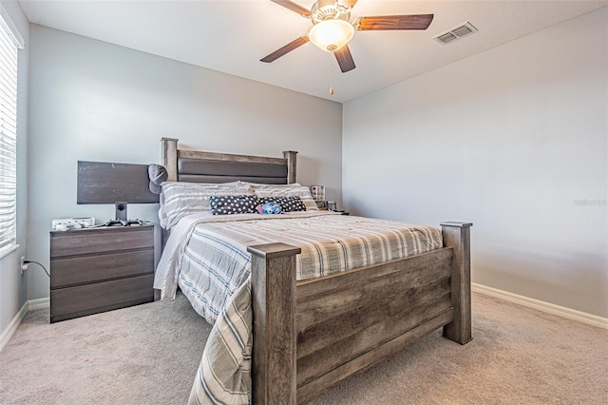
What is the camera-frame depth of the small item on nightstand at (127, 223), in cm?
265.8
